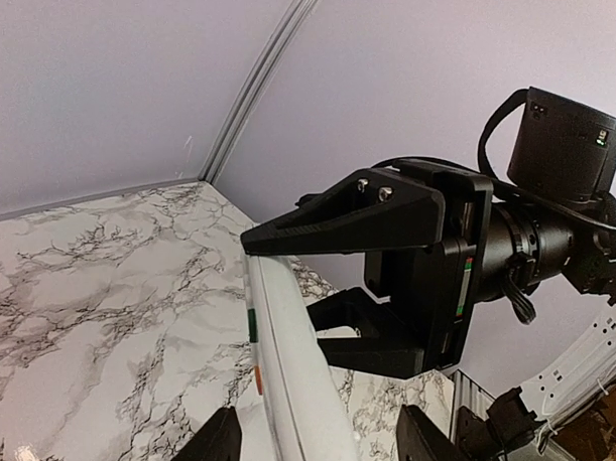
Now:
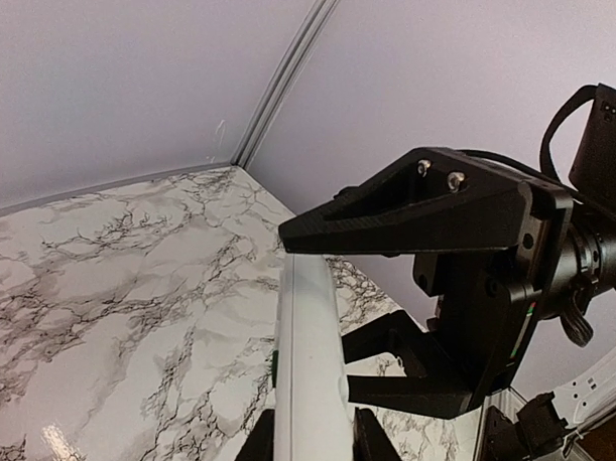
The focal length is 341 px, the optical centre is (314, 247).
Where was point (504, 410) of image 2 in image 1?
[475, 410]
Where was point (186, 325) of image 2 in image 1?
[157, 332]
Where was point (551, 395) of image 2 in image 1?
[519, 389]
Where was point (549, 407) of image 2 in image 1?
[518, 401]
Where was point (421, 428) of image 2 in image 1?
[392, 428]
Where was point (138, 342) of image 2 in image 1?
[112, 349]
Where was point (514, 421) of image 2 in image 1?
[485, 418]
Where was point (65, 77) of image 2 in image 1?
[41, 91]
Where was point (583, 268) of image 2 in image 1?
[518, 249]
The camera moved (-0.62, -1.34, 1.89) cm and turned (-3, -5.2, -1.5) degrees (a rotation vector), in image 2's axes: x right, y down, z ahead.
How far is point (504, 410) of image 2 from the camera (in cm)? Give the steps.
Same point in image 1: (475, 410)
Lens distortion: too large to triangulate
Depth ≈ 54.9 cm
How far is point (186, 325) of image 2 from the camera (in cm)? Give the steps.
Same point in image 1: (157, 332)
Lens distortion: too large to triangulate
Depth ≈ 37.5 cm
